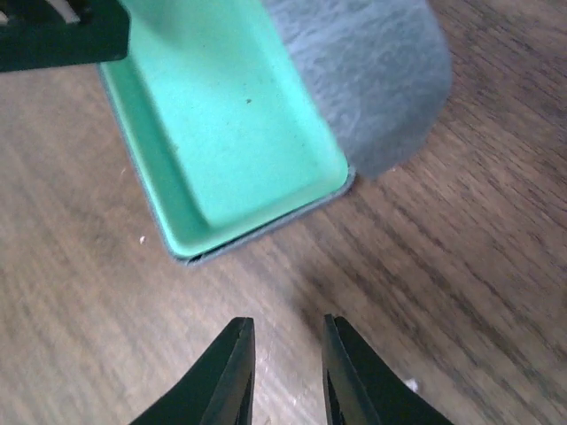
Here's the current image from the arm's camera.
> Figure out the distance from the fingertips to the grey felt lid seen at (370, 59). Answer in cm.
roughly 7.7 cm
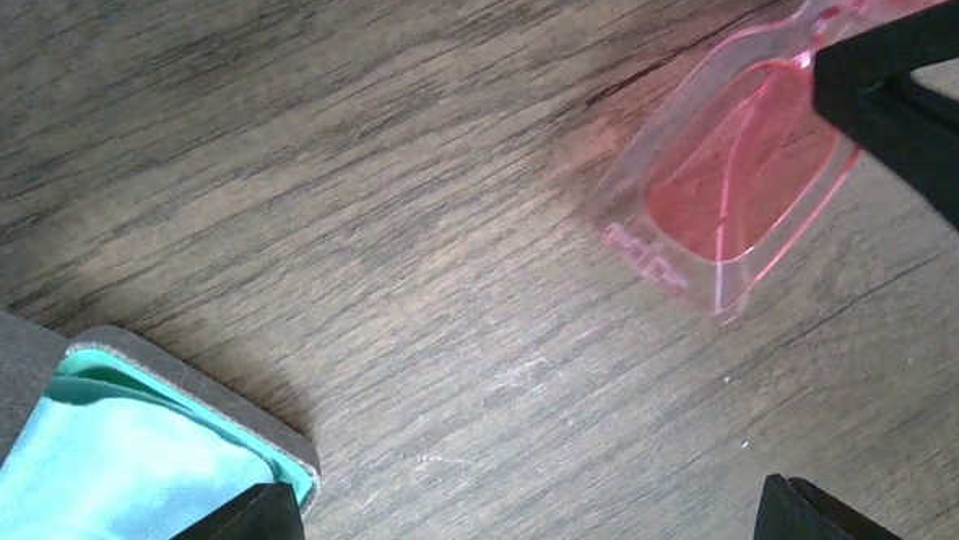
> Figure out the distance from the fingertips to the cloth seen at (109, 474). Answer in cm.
roughly 12.0 cm
